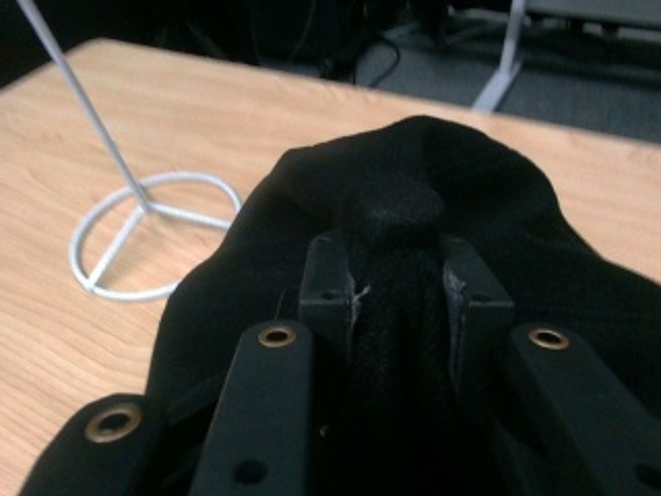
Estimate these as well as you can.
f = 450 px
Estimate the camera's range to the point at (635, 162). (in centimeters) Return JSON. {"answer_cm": 37.3}
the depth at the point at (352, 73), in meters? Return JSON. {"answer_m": 1.755}
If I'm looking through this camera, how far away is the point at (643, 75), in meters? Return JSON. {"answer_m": 1.555}
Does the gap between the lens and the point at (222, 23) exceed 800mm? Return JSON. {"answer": true}
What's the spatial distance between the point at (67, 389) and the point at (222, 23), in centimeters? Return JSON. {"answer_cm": 162.3}
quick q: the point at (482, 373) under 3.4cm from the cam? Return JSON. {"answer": false}
